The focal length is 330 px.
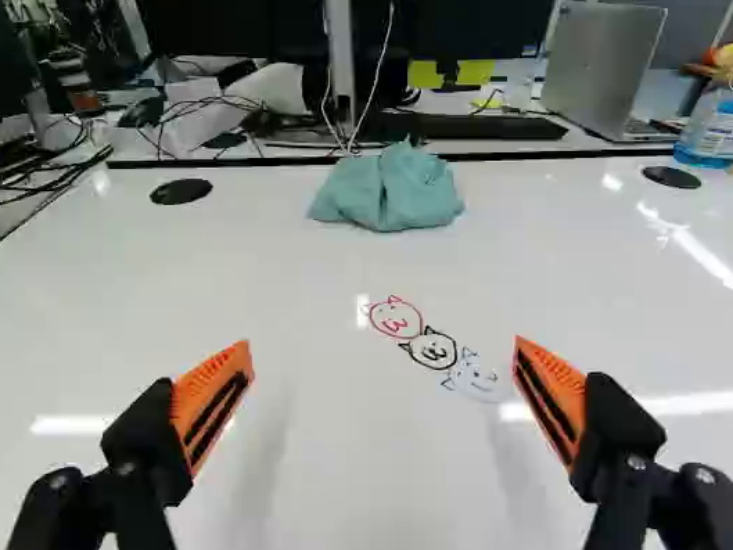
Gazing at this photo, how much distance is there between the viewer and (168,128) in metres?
0.615

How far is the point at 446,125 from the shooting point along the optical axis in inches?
26.39

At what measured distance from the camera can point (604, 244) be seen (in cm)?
40.2

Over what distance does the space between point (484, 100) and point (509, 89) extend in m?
0.173

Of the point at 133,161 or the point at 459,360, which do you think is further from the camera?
the point at 133,161

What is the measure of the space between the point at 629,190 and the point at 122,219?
763 mm

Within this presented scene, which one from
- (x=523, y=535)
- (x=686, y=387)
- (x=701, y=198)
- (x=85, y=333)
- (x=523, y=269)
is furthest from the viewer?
(x=701, y=198)

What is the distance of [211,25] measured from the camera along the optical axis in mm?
620

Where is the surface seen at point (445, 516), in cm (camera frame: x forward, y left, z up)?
(19.3, -4.7, -14.3)

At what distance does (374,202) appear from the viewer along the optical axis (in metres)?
0.441

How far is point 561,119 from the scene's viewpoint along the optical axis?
30.87 inches

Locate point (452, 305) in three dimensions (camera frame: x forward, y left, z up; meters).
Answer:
(0.329, -0.086, -0.031)

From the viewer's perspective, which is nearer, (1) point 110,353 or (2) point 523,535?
(2) point 523,535

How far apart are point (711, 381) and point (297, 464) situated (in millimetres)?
332

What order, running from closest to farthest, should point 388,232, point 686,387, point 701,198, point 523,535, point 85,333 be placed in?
point 523,535
point 686,387
point 85,333
point 388,232
point 701,198

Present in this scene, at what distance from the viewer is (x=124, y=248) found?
41.1 cm

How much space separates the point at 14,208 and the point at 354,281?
2.045ft

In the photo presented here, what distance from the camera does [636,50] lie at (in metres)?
0.563

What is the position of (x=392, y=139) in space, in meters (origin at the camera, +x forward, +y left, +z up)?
(0.666, -0.054, 0.274)

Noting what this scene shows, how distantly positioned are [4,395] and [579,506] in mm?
415

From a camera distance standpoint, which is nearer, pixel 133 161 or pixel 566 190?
pixel 566 190

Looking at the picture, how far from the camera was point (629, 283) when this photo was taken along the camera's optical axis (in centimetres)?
34.5

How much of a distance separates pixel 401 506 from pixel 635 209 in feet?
1.698
